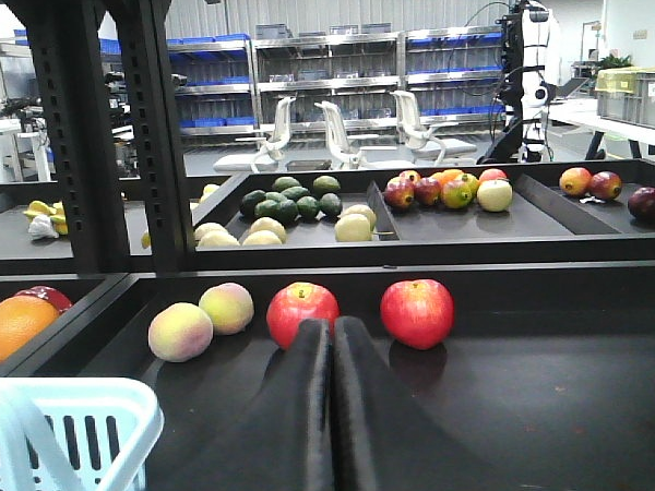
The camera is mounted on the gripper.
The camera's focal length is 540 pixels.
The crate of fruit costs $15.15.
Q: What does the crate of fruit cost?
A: $15.15
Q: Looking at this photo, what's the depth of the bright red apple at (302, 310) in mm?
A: Seen from the camera, the bright red apple at (302, 310) lies at a depth of 704 mm.
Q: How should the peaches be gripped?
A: Gently, to avoid bruising
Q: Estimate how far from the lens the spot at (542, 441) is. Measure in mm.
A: The depth at the spot at (542, 441) is 548 mm.
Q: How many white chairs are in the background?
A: There are three white chairs.
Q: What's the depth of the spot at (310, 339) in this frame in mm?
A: Along the camera's viewing axis, the spot at (310, 339) is 104 mm out.
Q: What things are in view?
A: Fruit, black bins, a white basket, chairs, metal shelves
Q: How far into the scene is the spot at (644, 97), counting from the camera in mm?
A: From the lens, the spot at (644, 97) is about 2146 mm away.
